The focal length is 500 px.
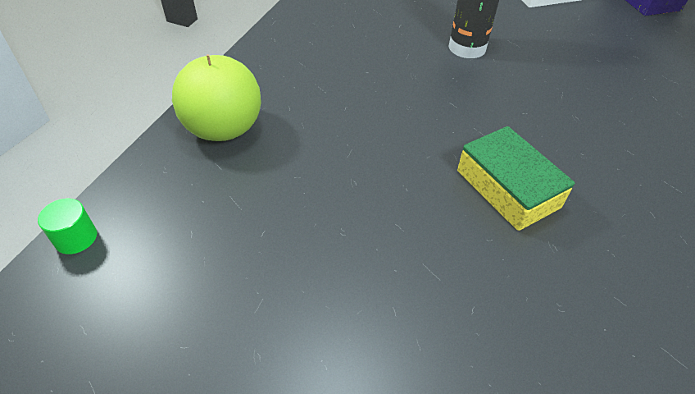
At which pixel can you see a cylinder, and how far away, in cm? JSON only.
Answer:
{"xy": [67, 226], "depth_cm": 39.3}

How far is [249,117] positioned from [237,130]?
0.054ft

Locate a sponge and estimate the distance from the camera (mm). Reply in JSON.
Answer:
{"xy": [514, 177], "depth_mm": 434}

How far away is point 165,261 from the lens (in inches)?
16.21

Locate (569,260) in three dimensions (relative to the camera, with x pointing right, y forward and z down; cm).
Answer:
(18.6, 42.1, 5.3)

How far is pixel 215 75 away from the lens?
45.4 centimetres

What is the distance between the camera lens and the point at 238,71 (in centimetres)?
46.6

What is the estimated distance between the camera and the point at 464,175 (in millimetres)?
477

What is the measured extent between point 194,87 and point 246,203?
0.372 feet

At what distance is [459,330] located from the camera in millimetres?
377

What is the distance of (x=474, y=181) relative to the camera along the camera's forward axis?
467 millimetres

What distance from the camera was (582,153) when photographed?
19.96 inches

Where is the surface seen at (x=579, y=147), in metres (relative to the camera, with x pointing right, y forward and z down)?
(0.238, 0.512, -0.051)

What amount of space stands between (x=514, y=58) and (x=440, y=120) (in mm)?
158

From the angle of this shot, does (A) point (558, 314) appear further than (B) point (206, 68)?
No

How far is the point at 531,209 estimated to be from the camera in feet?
1.380

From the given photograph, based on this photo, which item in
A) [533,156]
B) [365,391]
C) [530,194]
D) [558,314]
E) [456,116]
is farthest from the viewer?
[456,116]

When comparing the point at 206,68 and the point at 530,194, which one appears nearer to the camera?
the point at 530,194
